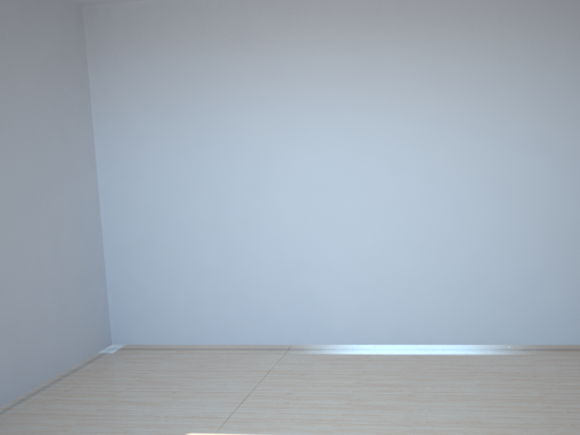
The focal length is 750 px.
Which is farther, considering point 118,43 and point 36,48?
point 118,43

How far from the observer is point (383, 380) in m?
5.29

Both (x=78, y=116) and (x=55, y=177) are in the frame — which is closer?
(x=55, y=177)

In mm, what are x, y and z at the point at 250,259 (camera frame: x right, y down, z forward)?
(-328, 349, 6306)

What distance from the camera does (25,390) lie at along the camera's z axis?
5.38 m

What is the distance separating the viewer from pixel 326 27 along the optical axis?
5.98 meters

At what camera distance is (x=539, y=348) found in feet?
19.1

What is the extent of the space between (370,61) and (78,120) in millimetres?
2423

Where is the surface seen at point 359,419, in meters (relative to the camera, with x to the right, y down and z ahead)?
(0.43, 1.24, 4.54)

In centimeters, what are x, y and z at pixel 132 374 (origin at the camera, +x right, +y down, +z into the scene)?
(-122, 122, 584)

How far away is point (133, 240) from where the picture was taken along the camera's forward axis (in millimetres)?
6533

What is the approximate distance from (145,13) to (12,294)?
2546 mm

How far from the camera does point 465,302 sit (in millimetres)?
5923

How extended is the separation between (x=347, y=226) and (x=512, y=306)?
146cm

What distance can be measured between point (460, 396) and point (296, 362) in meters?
1.49

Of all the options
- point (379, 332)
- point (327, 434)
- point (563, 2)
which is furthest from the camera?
point (379, 332)

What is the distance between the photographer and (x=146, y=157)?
253 inches

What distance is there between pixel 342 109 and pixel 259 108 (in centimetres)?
68

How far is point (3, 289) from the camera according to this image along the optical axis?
5.20m

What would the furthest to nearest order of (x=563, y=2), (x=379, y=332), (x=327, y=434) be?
(x=379, y=332) > (x=563, y=2) > (x=327, y=434)

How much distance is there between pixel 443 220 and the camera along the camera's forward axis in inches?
233

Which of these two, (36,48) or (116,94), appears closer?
(36,48)

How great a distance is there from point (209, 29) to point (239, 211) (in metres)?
1.50
